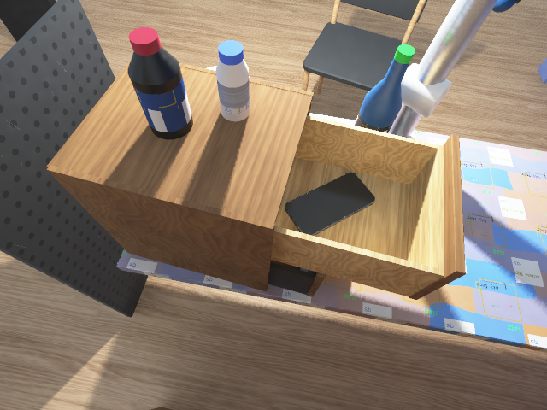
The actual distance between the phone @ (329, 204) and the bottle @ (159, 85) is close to 32.4 centimetres.
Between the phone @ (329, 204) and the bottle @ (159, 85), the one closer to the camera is the bottle.
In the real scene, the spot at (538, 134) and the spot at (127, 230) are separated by 242.3 centimetres, point to point.
